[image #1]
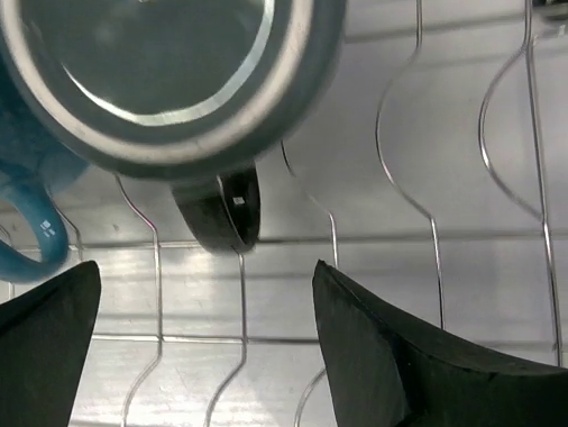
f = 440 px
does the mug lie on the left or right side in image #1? left
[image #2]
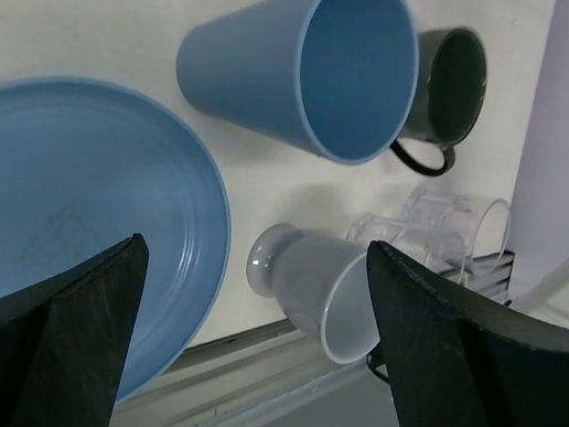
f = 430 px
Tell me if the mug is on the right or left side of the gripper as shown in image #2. right
